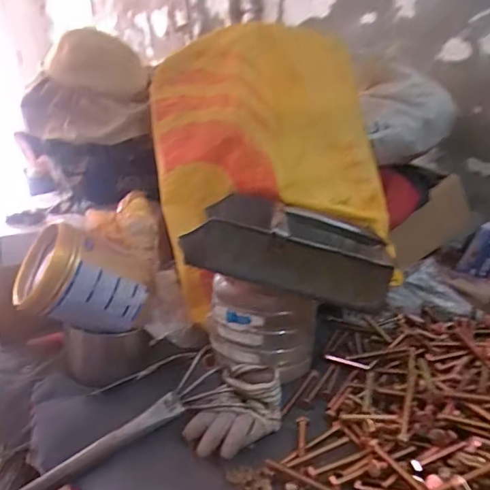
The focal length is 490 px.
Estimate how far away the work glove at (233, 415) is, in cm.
64.8
